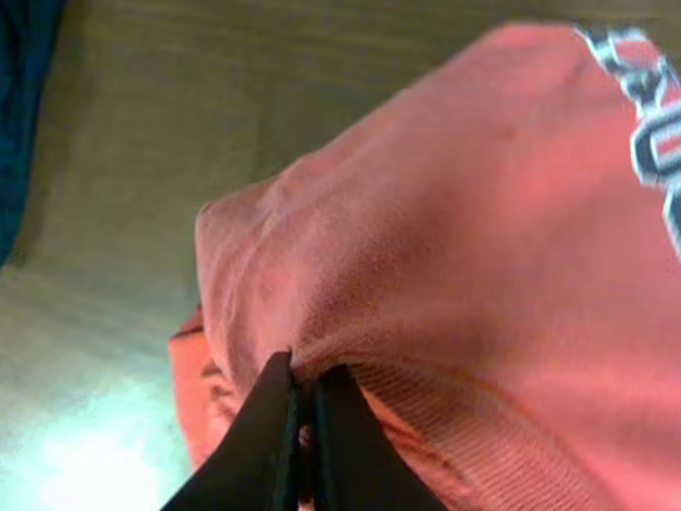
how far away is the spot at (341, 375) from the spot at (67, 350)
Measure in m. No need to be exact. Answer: 0.26 m
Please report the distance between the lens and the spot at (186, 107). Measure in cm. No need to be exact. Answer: 26 cm
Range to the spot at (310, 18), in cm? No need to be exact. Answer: 24 cm
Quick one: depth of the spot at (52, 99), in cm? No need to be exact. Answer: 29 cm
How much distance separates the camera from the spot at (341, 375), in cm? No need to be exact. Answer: 8 cm
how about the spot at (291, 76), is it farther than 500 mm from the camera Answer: nope
